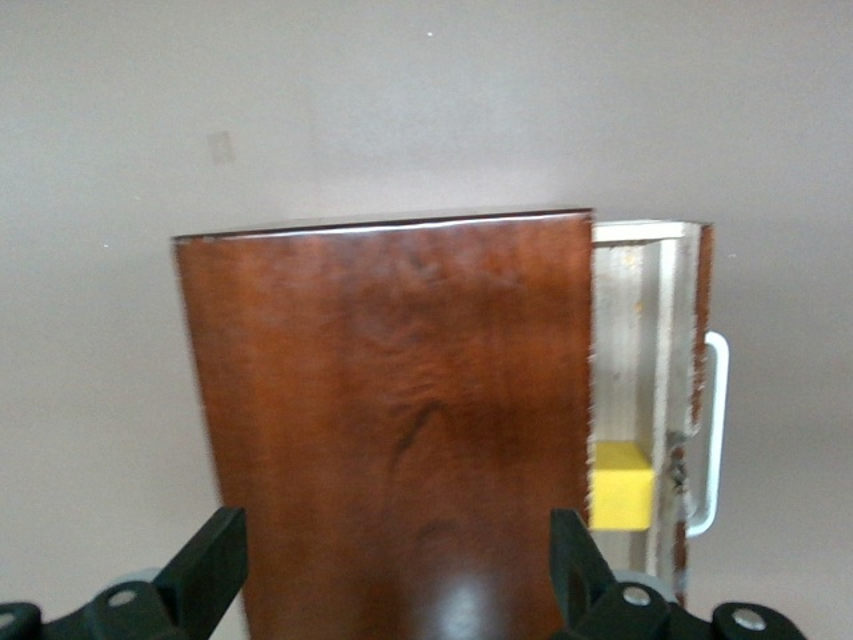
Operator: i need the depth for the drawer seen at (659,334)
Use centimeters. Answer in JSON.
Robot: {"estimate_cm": 36.0}
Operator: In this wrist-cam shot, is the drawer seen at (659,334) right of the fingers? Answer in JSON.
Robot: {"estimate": true}
